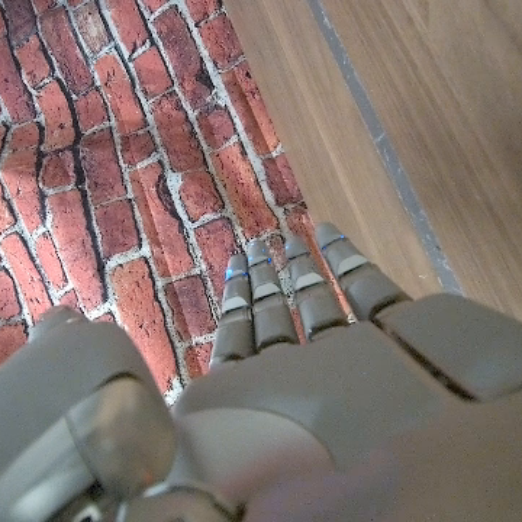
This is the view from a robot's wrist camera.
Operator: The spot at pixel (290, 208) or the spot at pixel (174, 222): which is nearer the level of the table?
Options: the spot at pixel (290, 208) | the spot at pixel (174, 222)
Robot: the spot at pixel (290, 208)
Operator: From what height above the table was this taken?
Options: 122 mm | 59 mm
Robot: 122 mm
